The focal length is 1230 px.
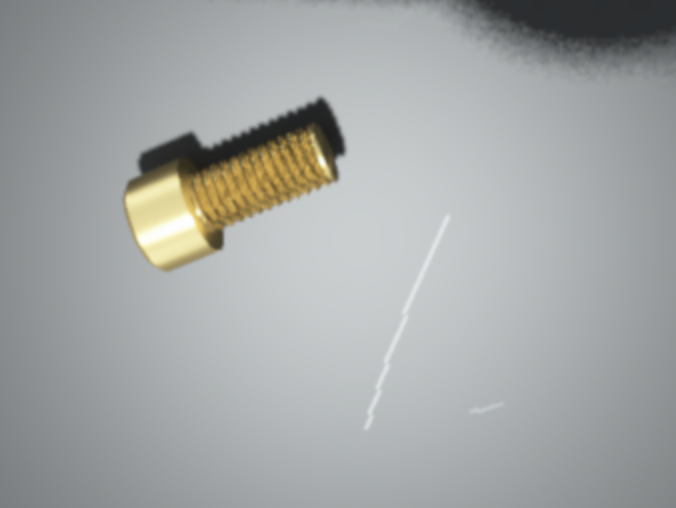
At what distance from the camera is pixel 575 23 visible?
0.219 meters

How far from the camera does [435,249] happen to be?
0.233 meters

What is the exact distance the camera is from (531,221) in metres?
0.230

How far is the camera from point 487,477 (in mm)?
245

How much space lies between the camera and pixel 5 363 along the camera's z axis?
24.8 cm

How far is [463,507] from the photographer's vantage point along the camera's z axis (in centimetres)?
24.8

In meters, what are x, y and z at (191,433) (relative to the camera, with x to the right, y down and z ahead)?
(-0.030, 0.036, 0.249)

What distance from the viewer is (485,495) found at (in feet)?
0.809

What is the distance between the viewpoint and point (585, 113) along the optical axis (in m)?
0.223
